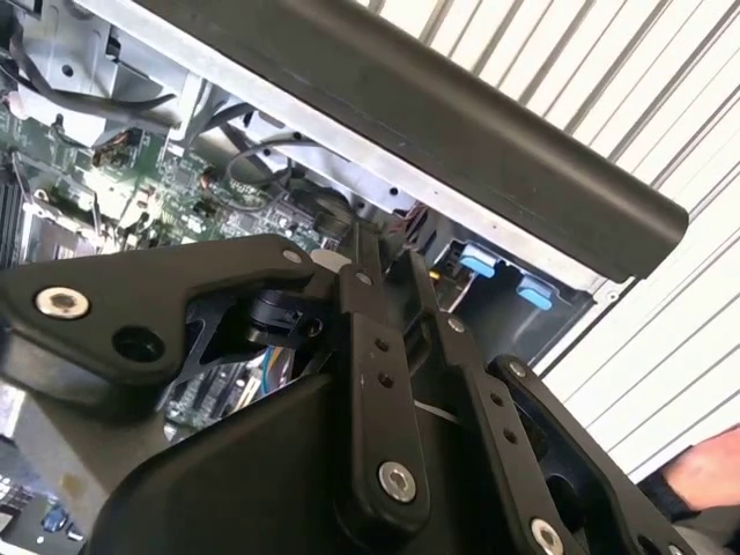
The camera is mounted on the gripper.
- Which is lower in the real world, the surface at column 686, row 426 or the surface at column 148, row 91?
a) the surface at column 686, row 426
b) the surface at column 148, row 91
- a
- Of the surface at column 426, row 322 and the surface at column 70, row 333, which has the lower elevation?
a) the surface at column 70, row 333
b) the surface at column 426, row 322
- b
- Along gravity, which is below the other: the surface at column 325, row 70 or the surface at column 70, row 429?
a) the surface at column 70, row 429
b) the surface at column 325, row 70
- b
